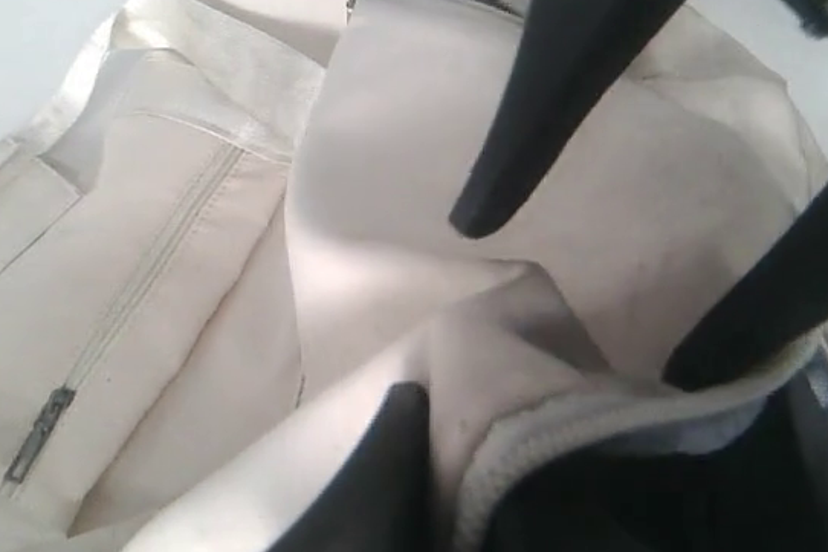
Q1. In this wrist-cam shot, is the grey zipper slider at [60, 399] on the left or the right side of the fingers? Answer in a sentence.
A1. In the photo, the grey zipper slider at [60, 399] is found to the left of the gripper.

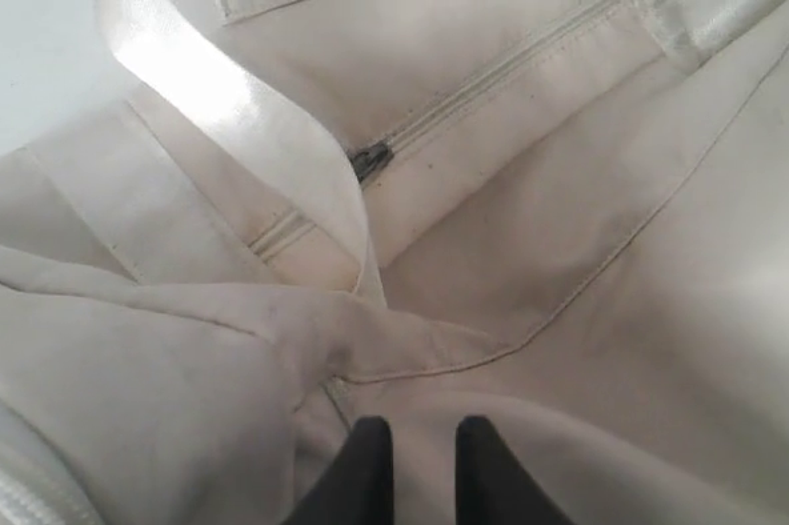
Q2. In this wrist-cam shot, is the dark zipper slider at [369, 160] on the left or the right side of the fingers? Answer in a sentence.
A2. In the photo, the dark zipper slider at [369, 160] is found to the left of the gripper.

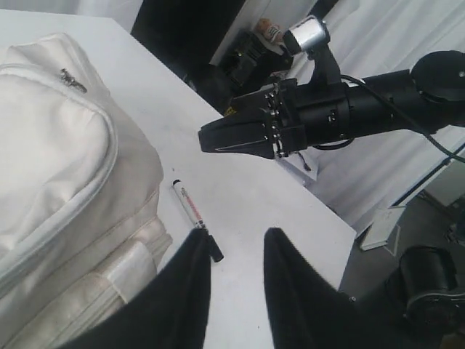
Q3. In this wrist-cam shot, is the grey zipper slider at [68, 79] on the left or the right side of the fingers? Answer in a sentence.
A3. In the photo, the grey zipper slider at [68, 79] is found to the left of the gripper.

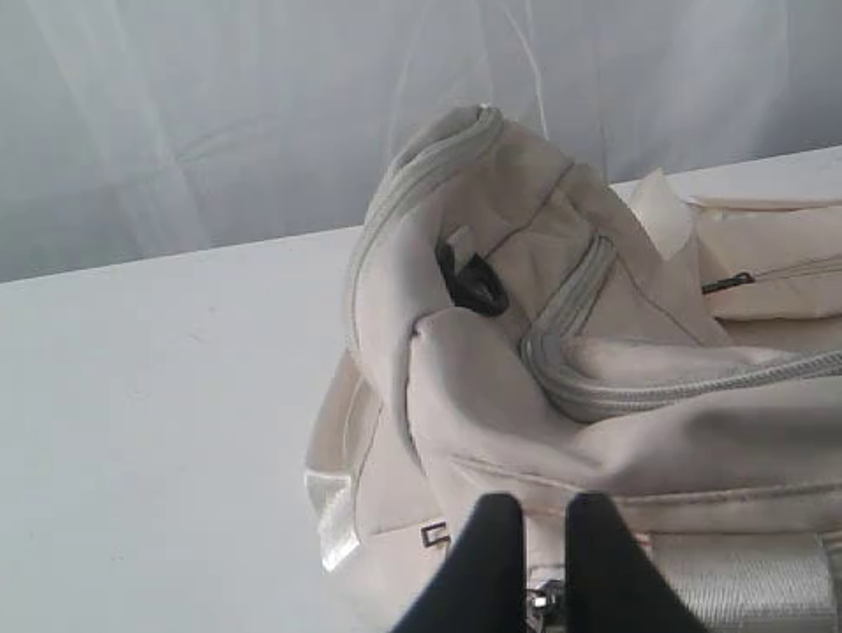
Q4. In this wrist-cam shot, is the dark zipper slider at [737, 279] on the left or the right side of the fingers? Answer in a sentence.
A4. In the photo, the dark zipper slider at [737, 279] is found to the right of the gripper.

